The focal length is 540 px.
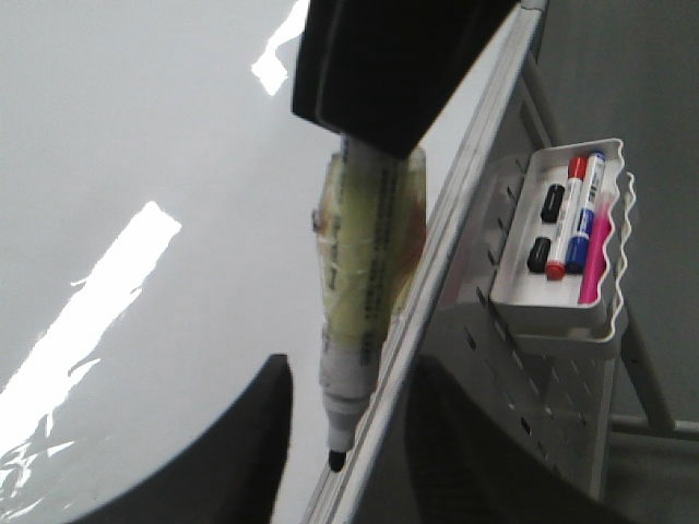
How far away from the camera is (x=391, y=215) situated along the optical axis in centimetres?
12.8

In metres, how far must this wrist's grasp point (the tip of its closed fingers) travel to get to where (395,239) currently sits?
0.038

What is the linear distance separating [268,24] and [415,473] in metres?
0.360

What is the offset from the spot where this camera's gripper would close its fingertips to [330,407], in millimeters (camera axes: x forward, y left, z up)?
(26, 5, -11)

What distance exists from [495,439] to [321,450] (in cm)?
16.5

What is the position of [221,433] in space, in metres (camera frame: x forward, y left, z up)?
(0.081, 0.019, -0.029)

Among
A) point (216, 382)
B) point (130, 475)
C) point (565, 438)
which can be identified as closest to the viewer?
point (130, 475)

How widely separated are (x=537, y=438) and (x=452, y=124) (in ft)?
1.028

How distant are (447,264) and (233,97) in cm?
17.0

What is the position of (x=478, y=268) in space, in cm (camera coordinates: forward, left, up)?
(44.2, -10.6, -2.3)

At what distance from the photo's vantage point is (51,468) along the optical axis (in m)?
0.209

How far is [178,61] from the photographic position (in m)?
0.347

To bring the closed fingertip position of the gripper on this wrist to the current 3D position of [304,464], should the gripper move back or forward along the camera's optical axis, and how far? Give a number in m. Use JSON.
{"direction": "forward", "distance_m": 0.111}

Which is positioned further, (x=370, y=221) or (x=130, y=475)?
(x=130, y=475)

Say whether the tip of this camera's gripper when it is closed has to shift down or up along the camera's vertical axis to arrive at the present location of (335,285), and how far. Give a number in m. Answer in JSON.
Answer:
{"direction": "up", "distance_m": 0.022}

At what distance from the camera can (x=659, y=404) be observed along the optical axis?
0.888 m

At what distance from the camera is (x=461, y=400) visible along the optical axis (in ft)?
0.306

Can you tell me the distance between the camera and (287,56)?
0.377 metres

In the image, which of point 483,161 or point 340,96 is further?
point 483,161

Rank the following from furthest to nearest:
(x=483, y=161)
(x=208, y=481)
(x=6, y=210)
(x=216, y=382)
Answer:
(x=483, y=161), (x=6, y=210), (x=216, y=382), (x=208, y=481)

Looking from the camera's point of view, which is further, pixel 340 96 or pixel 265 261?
pixel 265 261

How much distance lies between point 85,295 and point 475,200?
8.63 inches

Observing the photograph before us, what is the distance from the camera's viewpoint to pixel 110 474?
0.212m

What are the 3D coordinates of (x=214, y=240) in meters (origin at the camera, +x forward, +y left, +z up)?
(0.279, 0.070, 0.000)

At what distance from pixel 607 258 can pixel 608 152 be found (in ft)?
0.520

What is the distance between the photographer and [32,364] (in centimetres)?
22.9

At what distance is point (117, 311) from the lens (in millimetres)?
248
